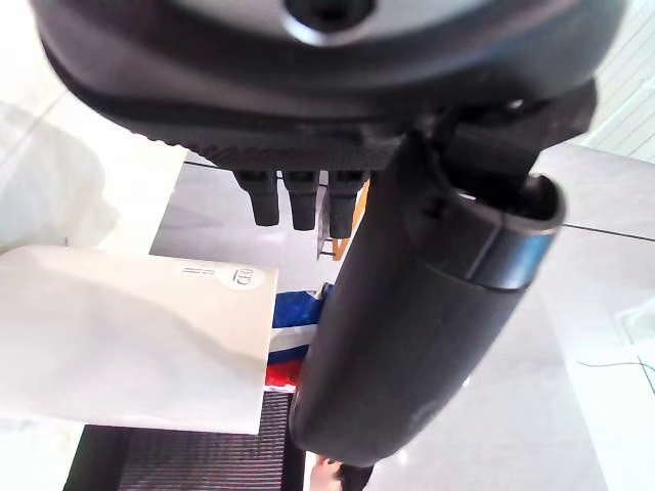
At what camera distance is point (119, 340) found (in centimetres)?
10.9

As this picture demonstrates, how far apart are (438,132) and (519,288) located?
0.097ft

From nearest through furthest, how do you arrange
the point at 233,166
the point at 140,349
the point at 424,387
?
1. the point at 424,387
2. the point at 233,166
3. the point at 140,349

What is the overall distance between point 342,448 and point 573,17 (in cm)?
9.5

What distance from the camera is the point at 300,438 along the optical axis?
0.089 metres

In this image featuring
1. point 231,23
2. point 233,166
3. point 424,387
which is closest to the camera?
point 231,23

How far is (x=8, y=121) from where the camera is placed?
14.5cm

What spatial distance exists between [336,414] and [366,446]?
0.039 ft

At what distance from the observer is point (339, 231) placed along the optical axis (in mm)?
152

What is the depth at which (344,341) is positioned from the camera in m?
0.068

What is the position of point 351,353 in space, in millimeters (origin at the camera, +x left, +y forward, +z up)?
(-5, 68, -21)

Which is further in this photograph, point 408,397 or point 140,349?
point 140,349

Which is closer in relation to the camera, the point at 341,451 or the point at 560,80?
the point at 560,80

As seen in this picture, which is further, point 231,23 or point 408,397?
point 408,397

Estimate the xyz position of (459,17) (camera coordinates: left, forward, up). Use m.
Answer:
(-0.016, 0.038, 0.030)

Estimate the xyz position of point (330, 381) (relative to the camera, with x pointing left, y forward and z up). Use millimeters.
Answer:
(-1, 75, -31)

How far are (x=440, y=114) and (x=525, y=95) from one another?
0.012m

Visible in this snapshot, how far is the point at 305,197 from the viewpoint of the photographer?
0.493 feet

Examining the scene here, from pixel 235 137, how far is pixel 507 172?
0.156ft

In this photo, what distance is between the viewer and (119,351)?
108 millimetres

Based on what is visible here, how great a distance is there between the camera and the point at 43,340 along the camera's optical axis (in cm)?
11.0

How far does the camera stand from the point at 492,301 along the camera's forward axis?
0.172 ft

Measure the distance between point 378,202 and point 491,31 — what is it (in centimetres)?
2.9
